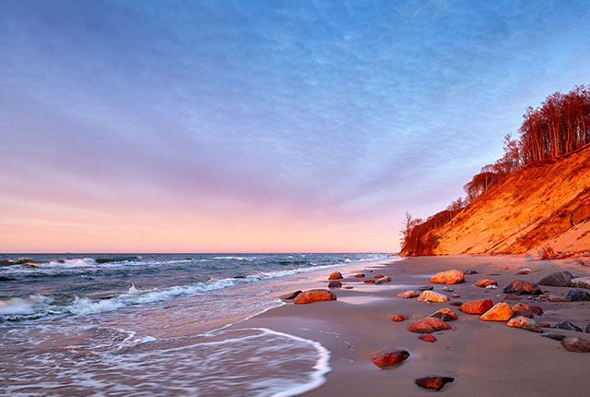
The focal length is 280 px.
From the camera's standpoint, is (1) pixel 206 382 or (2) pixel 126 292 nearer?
(1) pixel 206 382

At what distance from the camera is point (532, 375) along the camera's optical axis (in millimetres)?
2982

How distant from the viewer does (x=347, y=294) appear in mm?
10250

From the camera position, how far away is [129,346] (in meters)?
5.46

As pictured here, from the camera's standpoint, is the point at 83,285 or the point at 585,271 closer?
the point at 585,271

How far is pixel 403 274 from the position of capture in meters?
16.9

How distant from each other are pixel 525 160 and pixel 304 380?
50470mm

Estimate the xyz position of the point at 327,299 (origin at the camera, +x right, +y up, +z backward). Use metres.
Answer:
(1.04, -3.21, -8.91)

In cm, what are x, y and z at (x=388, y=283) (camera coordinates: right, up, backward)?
(434, -395, -1299)

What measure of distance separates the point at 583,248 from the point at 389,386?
17763 mm

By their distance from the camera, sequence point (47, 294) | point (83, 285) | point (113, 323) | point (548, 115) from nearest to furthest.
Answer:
point (113, 323), point (47, 294), point (83, 285), point (548, 115)

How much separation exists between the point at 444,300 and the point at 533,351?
3.93 metres

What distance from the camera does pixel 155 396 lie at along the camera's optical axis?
3.07m

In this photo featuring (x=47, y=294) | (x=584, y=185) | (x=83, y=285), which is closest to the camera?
(x=47, y=294)

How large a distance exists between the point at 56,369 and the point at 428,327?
20.1 feet

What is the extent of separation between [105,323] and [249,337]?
521 centimetres

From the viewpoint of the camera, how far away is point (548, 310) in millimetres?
5668

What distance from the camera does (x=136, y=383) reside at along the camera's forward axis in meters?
3.51

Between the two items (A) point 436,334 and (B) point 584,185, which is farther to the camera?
(B) point 584,185

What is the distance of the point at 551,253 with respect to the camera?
50.6 feet

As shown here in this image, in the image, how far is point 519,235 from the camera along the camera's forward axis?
22.4 meters

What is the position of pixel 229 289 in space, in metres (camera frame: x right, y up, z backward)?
(-3.60, -4.96, -15.30)

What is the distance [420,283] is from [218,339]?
9345 millimetres
